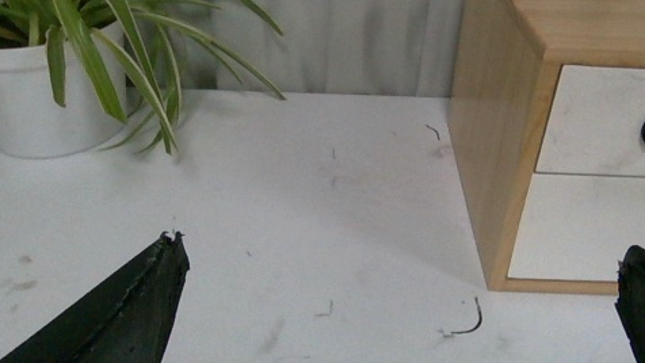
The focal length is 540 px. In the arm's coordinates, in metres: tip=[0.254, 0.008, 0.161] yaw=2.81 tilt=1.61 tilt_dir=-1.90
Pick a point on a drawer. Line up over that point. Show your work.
Drawer: at (596, 121)
Going straight down, the gripper lands: below the picture
Offset right in the picture ≈ 0.155 m
Offset up in the picture ≈ 0.226 m
Picture right, in the arm's axes = (cos(yaw), sin(yaw)) = (cos(2.81), sin(2.81)) = (-0.946, 0.326)
Picture up, in the arm's axes = (-sin(yaw), cos(yaw)) = (-0.326, -0.946)
Move = offset right × picture right + offset up × picture up = 0.155 × (-0.946, 0.326) + 0.226 × (-0.326, -0.946) = (-0.220, -0.163) m
New position = tip + move = (0.254, 0.008) + (-0.220, -0.163) = (0.034, -0.155) m
Distance to move = √((-0.220)² + (-0.163)²) = 0.274 m
Lined up to begin with (within 0.02 m)? 0.274 ≥ 0.02, so no
